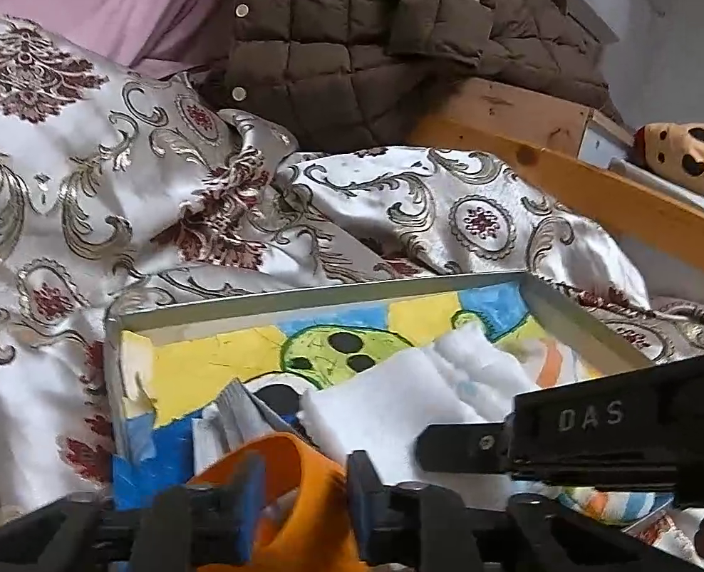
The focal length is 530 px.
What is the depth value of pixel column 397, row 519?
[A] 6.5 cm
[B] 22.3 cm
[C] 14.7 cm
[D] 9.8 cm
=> [D] 9.8 cm
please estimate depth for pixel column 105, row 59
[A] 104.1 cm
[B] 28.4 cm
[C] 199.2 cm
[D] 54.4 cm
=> [D] 54.4 cm
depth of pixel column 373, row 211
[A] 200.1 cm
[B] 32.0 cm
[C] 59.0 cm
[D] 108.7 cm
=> [C] 59.0 cm
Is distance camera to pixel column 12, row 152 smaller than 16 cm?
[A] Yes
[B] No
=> [B] No
